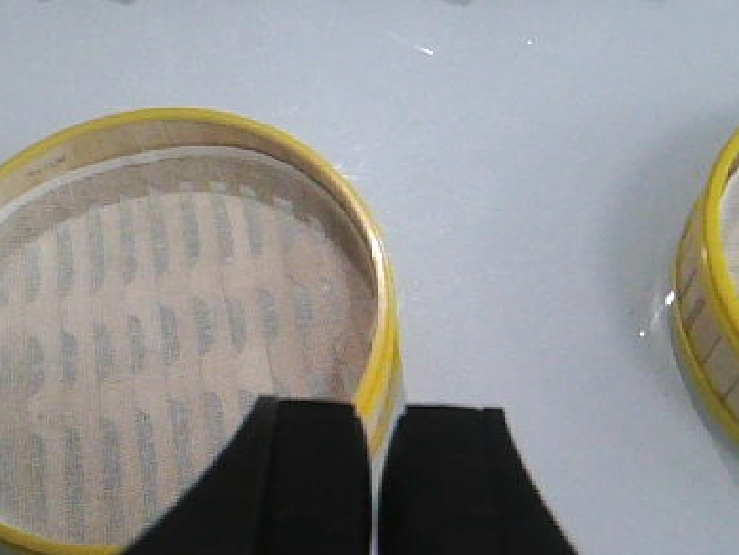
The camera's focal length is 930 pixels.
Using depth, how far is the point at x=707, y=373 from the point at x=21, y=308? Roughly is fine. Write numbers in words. three hundred twenty-seven millimetres
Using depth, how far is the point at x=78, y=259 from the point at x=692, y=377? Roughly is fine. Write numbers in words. three hundred five millimetres
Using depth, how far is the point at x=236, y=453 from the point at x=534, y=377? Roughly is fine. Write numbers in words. three hundred sixty-eight millimetres
